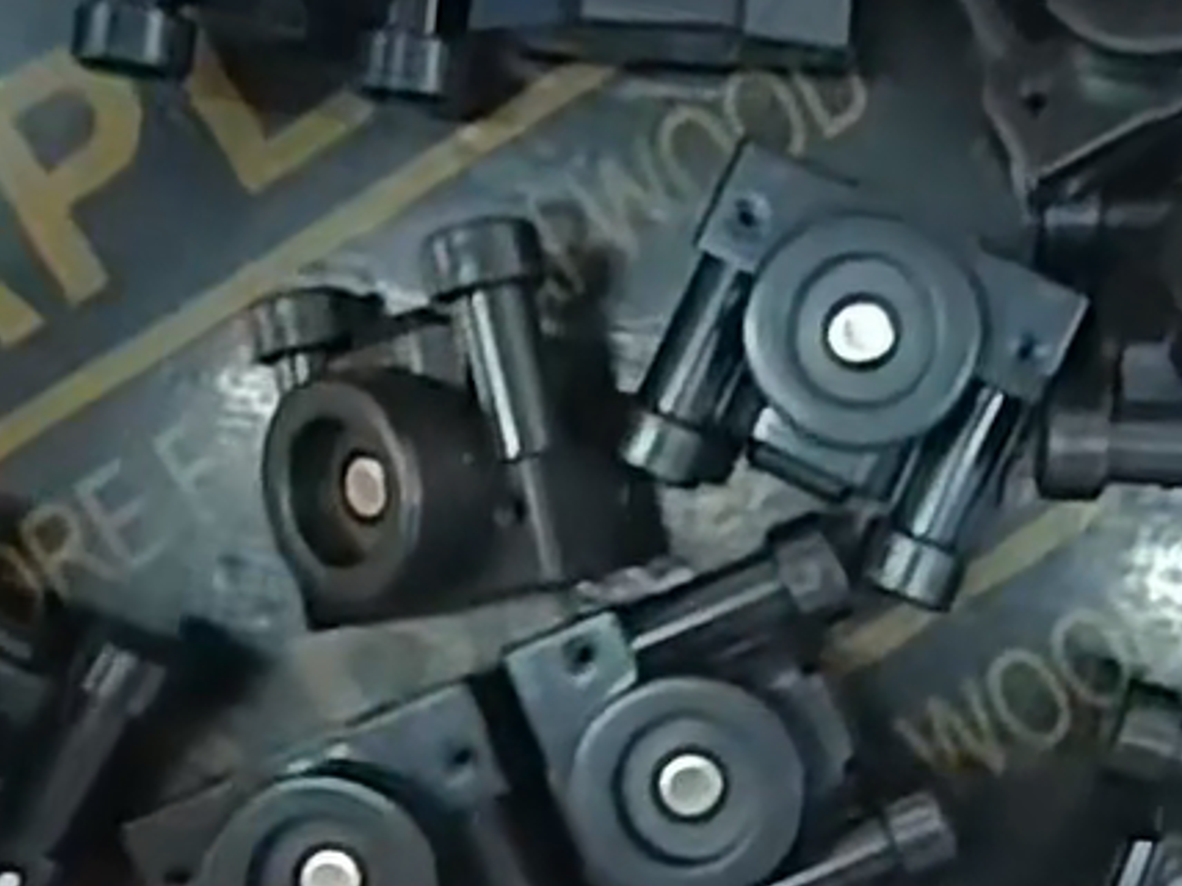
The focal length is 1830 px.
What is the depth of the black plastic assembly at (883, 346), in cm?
26.7
